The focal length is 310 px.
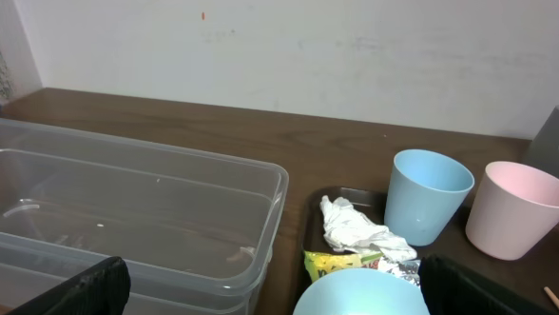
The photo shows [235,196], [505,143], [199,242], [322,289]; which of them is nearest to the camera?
[322,289]

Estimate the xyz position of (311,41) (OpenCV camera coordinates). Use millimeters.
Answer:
(56, -204, 547)

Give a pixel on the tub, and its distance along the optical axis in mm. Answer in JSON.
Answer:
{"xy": [141, 209], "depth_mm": 325}

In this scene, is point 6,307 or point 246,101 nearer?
point 6,307

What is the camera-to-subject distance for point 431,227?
12.08 inches

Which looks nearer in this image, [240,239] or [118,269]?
[118,269]

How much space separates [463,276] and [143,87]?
25.88 inches

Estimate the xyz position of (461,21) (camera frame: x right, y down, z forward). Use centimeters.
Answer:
(29.7, -22.2, 50.6)

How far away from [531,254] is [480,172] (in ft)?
0.560

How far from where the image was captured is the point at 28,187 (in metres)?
0.333

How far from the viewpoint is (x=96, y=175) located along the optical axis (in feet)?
1.007

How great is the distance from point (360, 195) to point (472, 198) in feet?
0.541

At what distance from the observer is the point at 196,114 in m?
0.583

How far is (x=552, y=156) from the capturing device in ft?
1.461

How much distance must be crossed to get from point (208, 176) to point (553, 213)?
308 mm

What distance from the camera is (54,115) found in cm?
53.6

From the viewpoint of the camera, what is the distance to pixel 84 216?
0.332m

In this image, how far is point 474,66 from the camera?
537mm
